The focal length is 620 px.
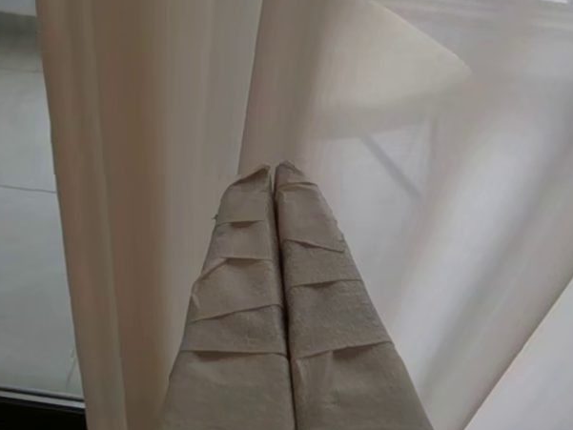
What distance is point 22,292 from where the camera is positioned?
1405mm

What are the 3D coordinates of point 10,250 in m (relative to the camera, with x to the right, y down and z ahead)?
(-0.695, 0.091, 1.484)

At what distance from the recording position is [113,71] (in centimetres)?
39.1

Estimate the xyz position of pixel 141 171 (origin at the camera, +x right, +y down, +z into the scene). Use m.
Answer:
(-0.108, -0.032, 0.450)

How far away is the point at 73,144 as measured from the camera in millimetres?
418

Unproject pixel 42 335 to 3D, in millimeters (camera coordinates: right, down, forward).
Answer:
(-550, 272, 1337)

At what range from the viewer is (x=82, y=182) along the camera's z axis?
441 mm

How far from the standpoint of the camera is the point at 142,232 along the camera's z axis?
488 mm

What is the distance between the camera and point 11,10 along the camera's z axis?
2.14m

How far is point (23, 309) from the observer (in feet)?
4.50

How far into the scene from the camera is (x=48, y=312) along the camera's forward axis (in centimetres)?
137.9

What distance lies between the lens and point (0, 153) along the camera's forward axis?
1713mm
